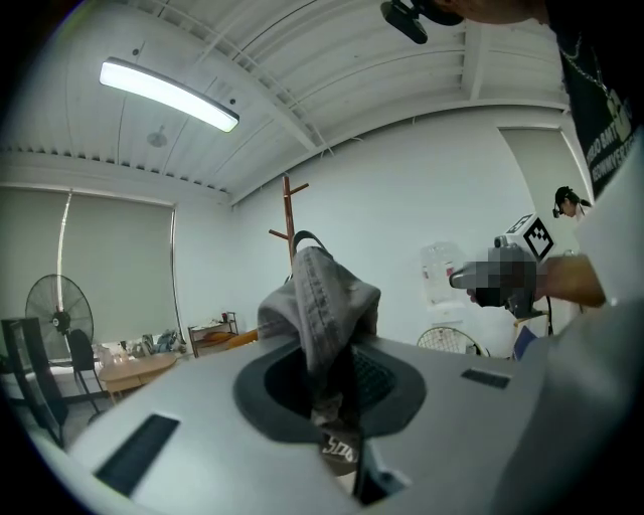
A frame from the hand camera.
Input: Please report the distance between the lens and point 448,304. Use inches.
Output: That's 37.7 inches.
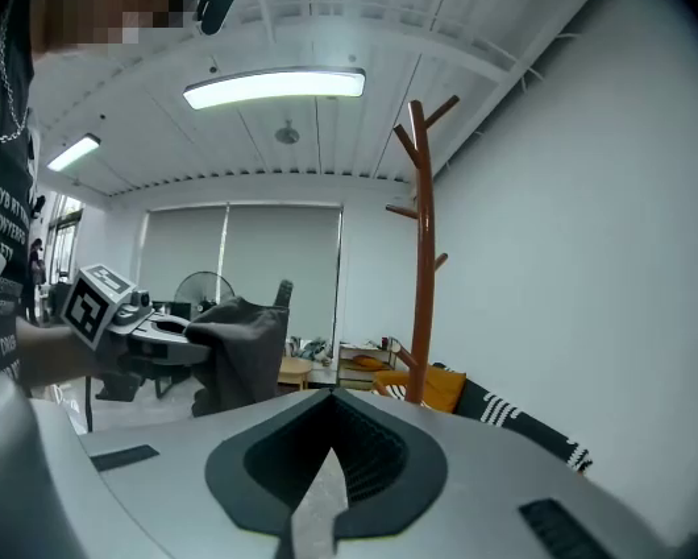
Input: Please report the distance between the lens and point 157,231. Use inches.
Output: That's 98.5 inches.
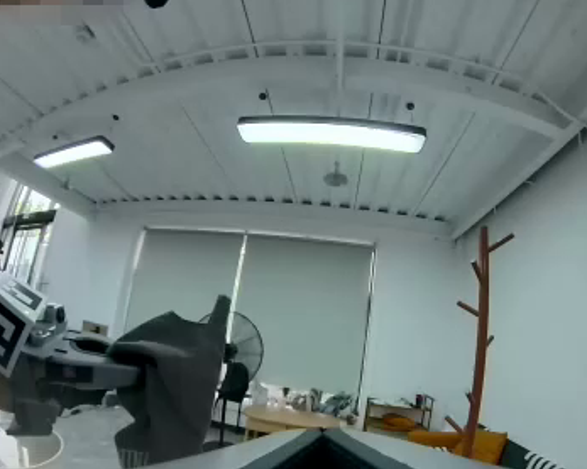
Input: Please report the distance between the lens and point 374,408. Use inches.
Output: That's 85.2 inches.
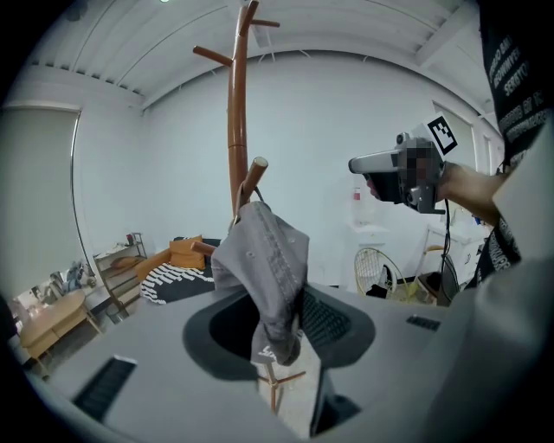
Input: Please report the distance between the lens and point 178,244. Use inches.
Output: That's 53.9 inches.
